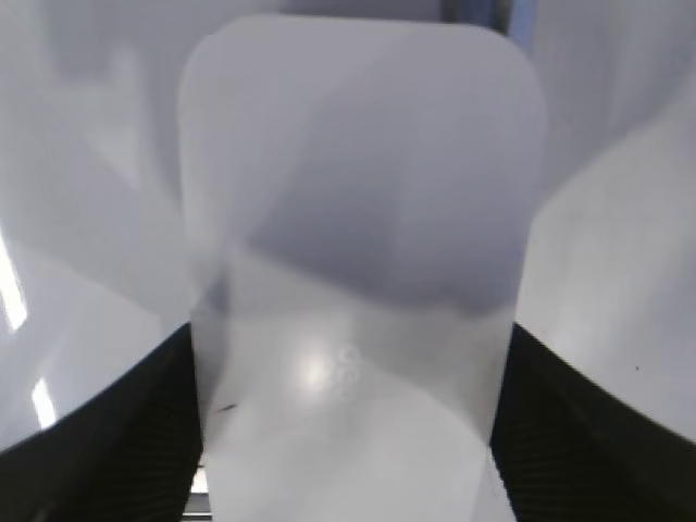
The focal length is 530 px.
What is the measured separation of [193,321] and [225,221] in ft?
0.069

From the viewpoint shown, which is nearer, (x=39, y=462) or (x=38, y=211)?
(x=39, y=462)

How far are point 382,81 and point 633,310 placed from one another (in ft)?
0.364

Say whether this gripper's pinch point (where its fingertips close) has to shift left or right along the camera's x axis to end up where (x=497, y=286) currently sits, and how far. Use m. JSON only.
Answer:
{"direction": "right", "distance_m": 0.027}

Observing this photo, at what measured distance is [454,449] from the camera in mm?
110

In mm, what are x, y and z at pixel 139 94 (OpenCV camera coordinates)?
(-47, -33, 120)

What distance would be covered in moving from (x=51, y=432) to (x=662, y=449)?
0.275ft

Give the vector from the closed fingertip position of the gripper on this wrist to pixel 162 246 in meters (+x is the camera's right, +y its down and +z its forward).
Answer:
(-0.047, -0.024, 0.016)

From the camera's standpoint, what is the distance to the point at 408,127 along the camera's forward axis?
87 millimetres

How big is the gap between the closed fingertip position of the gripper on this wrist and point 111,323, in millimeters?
70

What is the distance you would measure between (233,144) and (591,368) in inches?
5.14

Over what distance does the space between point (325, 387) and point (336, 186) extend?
0.130ft

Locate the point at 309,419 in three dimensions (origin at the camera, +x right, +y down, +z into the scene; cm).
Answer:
(-0.8, 3.5, 10.5)

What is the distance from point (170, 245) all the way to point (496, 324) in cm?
8.4

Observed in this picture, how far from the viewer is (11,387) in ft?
0.512

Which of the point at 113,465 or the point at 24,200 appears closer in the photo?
the point at 113,465

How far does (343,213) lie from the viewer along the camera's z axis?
0.296 feet

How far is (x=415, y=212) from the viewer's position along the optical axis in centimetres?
9.0

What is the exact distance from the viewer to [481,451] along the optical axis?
0.362ft

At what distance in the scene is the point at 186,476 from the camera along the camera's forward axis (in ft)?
0.340

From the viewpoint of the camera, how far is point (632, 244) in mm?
143

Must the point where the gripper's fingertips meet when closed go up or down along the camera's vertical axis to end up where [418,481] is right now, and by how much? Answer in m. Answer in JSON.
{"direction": "down", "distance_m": 0.025}

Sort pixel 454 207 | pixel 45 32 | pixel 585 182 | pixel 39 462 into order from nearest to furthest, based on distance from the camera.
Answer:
pixel 39 462, pixel 454 207, pixel 45 32, pixel 585 182

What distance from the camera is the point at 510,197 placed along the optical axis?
0.295ft

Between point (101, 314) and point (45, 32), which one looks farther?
point (101, 314)

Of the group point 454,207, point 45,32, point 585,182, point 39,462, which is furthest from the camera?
point 585,182

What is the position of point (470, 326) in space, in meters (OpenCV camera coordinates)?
(0.022, 0.016, 0.098)
